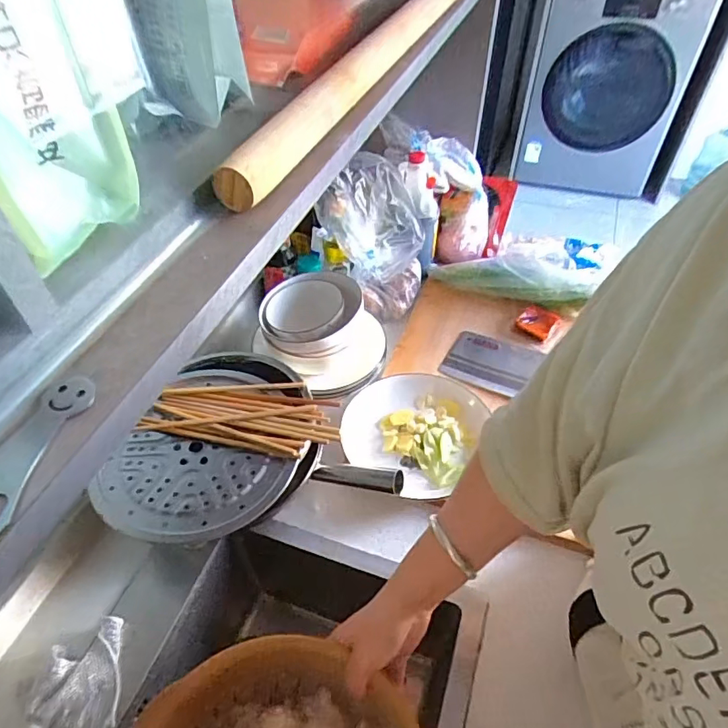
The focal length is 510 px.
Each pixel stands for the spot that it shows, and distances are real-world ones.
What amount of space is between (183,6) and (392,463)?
0.53 meters

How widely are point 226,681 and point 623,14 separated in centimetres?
263.5

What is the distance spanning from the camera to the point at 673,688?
0.860ft

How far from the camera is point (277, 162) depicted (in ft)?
1.06

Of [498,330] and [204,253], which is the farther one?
[498,330]

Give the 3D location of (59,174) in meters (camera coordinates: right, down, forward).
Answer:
(-0.151, -0.094, 0.249)

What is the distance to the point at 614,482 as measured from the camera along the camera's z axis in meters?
0.30

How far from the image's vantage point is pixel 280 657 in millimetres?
450

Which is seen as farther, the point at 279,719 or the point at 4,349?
the point at 279,719

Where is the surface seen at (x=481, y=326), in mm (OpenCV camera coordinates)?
(193, -60, 868)

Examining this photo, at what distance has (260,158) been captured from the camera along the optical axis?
1.006 ft

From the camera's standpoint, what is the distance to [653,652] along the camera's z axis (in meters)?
0.27

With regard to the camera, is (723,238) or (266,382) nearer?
(723,238)

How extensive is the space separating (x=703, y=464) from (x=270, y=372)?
0.55 metres

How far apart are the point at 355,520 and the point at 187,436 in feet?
0.77

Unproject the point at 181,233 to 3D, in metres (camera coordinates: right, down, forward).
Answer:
(-0.103, -0.073, 0.287)

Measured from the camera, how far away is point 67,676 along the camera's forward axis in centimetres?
50.9

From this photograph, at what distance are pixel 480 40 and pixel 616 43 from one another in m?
1.80

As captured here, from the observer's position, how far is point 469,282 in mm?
903

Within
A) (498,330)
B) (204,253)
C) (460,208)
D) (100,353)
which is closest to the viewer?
(100,353)

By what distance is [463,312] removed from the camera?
2.895ft

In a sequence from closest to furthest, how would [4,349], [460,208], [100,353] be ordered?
[4,349], [100,353], [460,208]

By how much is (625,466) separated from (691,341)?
0.08 metres
